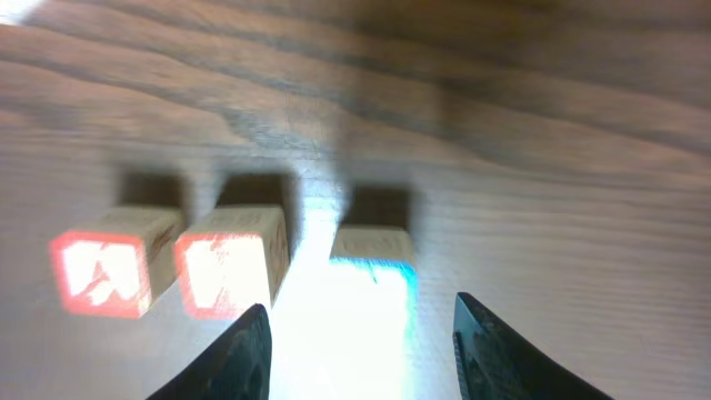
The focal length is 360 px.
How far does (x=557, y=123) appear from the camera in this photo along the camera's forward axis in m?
0.130

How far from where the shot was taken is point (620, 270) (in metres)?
0.145

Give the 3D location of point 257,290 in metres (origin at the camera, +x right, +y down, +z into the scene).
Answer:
(-0.032, 0.031, 0.123)

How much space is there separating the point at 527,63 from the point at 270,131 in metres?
0.095

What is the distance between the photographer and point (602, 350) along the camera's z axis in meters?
0.157

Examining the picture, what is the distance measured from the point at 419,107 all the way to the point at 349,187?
0.040 metres

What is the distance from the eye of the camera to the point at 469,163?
0.447 feet

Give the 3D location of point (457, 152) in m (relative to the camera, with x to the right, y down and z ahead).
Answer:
(0.039, -0.017, 0.135)

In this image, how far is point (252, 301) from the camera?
12.4cm

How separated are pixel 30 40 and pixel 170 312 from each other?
0.397 feet

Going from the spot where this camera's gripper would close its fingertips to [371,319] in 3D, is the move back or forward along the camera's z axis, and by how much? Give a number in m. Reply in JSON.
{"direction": "forward", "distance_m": 0.029}

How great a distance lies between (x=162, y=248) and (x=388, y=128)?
95mm

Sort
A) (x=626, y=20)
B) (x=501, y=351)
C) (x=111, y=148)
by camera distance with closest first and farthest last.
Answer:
(x=501, y=351)
(x=626, y=20)
(x=111, y=148)

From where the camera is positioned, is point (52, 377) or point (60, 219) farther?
point (52, 377)

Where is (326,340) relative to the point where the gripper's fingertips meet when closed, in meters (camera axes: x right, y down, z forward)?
(-0.012, 0.030, 0.069)

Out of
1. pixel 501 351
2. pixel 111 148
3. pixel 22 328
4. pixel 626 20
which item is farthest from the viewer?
pixel 22 328

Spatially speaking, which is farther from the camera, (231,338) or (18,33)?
(18,33)

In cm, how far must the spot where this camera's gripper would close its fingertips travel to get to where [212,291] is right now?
5.6

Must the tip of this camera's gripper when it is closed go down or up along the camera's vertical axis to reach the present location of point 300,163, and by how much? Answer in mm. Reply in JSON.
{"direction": "up", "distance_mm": 48}

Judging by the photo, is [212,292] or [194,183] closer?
[212,292]

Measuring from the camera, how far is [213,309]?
126 mm

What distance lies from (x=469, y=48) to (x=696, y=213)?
0.356 feet

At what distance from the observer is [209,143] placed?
14.0cm

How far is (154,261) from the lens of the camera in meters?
0.129

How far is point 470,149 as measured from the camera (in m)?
0.135

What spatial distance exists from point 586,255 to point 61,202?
0.717 ft

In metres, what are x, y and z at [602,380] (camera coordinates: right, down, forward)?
(0.113, 0.083, 0.162)
